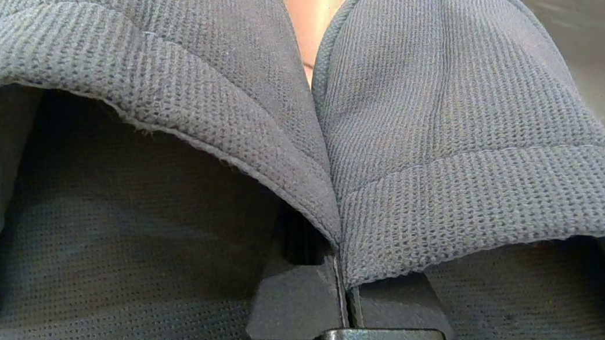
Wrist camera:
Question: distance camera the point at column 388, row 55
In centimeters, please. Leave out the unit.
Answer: 12.3

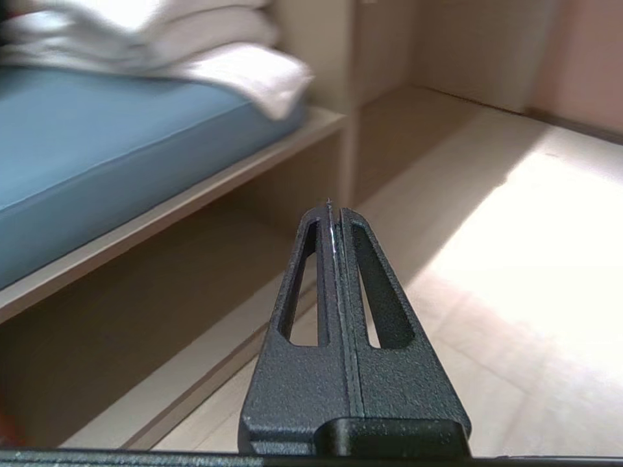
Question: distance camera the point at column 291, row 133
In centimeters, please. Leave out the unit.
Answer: 68.3

